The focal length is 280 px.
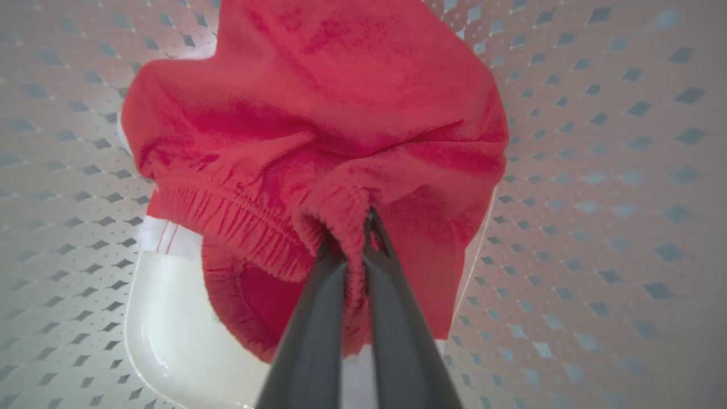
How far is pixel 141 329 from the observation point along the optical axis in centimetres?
16.8

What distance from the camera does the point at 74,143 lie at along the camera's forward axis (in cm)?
11.8

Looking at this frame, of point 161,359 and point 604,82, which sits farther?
point 161,359

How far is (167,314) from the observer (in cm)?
17.2

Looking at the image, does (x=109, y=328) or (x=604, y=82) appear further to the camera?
(x=109, y=328)

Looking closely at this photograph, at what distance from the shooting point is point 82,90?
112 millimetres

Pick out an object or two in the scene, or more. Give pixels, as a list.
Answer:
- clothing [318, 114]

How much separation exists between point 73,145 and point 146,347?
0.417 feet

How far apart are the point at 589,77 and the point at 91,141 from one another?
0.703ft

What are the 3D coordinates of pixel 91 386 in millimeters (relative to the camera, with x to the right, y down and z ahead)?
(-145, 102, 136)

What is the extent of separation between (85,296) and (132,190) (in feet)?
0.208

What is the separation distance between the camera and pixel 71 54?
0.102m

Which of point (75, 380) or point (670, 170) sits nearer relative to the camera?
point (670, 170)

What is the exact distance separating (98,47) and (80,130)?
0.123 feet

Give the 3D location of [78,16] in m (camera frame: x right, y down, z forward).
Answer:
(-0.110, -0.069, 0.098)

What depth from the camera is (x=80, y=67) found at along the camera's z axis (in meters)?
0.108

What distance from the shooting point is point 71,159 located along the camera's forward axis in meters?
0.119

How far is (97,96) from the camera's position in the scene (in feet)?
0.392
